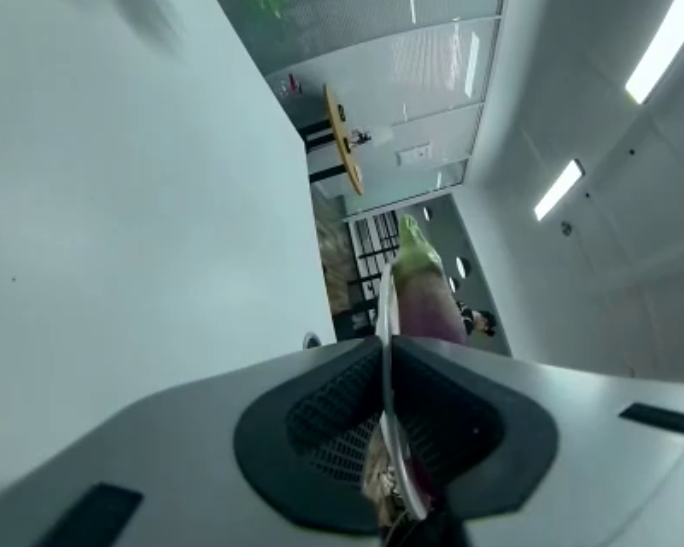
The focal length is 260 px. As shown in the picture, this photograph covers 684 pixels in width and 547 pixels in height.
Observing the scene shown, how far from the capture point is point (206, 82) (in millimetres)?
237

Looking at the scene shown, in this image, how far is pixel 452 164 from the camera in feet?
10.594

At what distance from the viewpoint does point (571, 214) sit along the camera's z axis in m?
2.344

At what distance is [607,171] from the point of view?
1631 millimetres

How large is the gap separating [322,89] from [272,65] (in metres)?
0.475

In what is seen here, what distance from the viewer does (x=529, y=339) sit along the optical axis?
337.5cm

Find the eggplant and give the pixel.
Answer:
(428, 294)

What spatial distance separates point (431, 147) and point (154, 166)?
328.0 centimetres

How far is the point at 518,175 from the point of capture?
2.963m

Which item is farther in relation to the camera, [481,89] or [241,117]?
[481,89]

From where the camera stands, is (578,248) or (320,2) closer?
(320,2)

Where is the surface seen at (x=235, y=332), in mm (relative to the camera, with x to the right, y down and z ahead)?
(-97, 55, 237)

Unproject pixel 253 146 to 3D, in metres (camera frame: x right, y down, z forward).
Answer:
(-0.134, -0.179, 0.341)

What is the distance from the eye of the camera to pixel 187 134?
209 millimetres

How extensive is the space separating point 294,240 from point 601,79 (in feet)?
9.688

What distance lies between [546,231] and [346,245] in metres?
3.016

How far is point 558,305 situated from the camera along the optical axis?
10.157 ft

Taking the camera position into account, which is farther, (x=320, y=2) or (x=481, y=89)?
(x=481, y=89)
